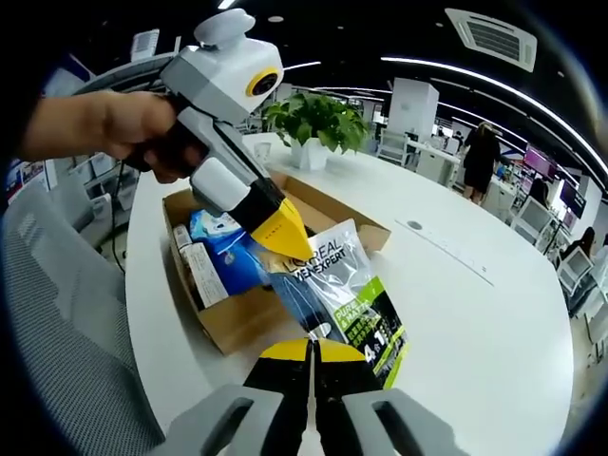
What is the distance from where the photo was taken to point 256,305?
0.574 feet

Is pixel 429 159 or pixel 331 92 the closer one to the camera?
pixel 429 159

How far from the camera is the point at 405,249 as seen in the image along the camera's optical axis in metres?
0.376

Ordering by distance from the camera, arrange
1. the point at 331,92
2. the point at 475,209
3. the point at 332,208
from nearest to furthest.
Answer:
the point at 332,208, the point at 475,209, the point at 331,92

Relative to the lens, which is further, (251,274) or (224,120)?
(251,274)

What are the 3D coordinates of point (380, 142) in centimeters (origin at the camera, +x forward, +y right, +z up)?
(288.1, 113.9, 170.6)

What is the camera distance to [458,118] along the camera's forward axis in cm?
408.3

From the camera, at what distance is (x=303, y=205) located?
1.427 ft

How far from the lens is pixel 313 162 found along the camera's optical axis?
0.702 m

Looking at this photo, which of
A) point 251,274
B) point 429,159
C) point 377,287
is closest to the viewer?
point 377,287

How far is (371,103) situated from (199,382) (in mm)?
6927

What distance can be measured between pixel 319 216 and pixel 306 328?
0.298 m

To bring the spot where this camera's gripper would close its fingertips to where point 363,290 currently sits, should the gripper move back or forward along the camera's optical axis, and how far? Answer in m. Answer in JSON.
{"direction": "forward", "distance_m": 0.042}

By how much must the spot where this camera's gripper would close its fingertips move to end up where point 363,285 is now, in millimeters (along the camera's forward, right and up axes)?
(44, 34, 19)

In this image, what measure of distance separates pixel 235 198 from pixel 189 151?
0.139 feet

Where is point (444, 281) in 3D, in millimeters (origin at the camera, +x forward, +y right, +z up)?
(308, 244, -68)

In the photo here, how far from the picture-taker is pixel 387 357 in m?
0.157

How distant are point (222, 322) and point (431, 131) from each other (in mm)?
6306

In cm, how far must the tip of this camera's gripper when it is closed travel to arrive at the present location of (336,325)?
1.7

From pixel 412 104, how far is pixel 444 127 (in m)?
1.569

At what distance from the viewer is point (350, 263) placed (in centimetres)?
17.1

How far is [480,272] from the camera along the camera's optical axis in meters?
0.333

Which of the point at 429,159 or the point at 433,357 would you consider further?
the point at 429,159

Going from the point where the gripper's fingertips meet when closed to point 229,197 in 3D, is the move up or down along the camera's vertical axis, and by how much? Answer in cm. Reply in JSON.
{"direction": "up", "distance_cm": 8.2}

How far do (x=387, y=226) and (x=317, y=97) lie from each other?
18.14 inches

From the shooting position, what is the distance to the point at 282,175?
475 millimetres

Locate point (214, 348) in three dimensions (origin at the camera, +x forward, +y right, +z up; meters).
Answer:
(0.193, -0.114, -0.121)
